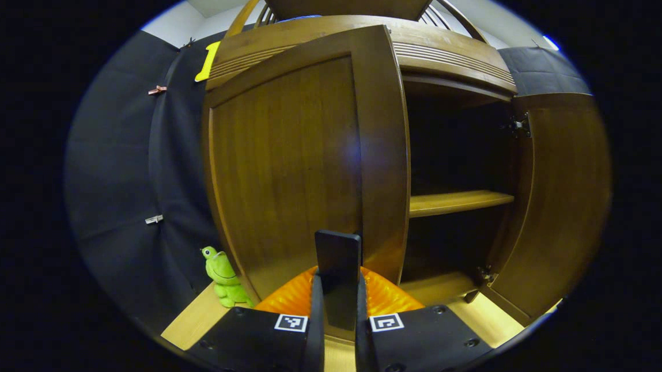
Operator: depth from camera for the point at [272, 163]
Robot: 16 cm
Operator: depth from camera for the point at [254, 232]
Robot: 21 cm
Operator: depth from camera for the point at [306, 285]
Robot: 10 cm
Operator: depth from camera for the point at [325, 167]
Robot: 14 cm
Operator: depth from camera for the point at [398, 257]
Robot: 13 cm
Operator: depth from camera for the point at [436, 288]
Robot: 35 cm
